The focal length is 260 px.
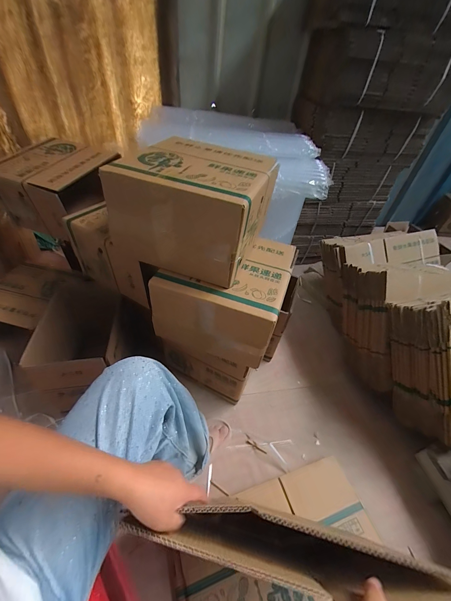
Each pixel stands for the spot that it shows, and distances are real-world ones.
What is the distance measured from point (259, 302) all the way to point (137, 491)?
15.19 inches

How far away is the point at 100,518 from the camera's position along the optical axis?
393mm

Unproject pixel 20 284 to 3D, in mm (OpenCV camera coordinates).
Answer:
(-741, -56, 945)

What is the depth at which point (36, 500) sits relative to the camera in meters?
0.38

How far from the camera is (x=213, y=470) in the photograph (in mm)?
762

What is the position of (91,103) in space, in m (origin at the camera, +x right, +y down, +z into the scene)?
(-0.572, -0.841, 1.120)

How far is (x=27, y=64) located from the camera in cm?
94.0

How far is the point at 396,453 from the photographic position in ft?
2.76

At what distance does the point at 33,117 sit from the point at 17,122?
0.09 m

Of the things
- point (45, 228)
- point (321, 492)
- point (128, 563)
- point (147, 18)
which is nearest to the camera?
point (128, 563)

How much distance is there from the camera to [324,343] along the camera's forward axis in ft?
3.84

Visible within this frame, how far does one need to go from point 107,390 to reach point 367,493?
0.78 metres

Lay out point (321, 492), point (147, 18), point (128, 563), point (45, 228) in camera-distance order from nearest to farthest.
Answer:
1. point (128, 563)
2. point (321, 492)
3. point (45, 228)
4. point (147, 18)

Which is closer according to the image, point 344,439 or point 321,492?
point 321,492

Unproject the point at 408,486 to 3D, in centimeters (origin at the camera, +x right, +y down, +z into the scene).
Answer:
(55.3, 56.0, 79.0)

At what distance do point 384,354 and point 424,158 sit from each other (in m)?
1.52

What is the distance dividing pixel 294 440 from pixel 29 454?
2.459ft

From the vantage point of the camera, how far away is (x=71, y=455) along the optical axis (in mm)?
321

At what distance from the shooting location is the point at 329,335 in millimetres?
1217

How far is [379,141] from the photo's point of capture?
3.604 feet

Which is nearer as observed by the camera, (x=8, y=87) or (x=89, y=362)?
(x=89, y=362)

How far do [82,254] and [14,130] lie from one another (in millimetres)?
762

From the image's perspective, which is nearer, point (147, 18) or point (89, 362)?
point (89, 362)
